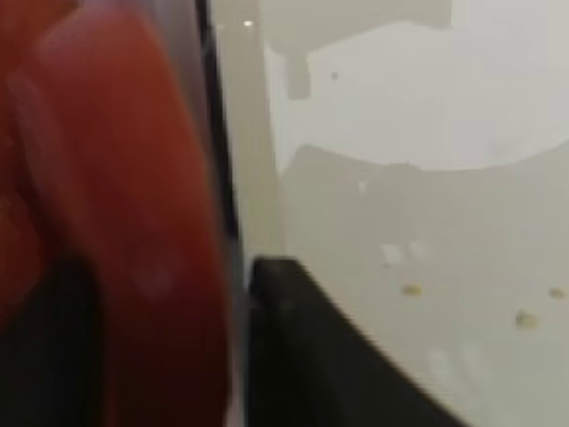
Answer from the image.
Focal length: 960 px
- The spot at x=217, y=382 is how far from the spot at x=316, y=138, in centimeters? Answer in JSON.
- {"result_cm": 6.4}
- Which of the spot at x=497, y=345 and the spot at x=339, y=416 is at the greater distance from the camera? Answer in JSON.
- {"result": "spot at x=497, y=345"}
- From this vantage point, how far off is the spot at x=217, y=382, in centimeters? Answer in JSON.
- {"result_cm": 11.1}
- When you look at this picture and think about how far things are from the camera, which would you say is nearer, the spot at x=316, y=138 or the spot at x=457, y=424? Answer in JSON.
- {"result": "spot at x=457, y=424"}
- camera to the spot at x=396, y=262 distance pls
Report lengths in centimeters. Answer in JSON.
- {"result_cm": 17.8}
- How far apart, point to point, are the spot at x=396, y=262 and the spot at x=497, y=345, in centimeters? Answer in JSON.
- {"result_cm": 2.6}
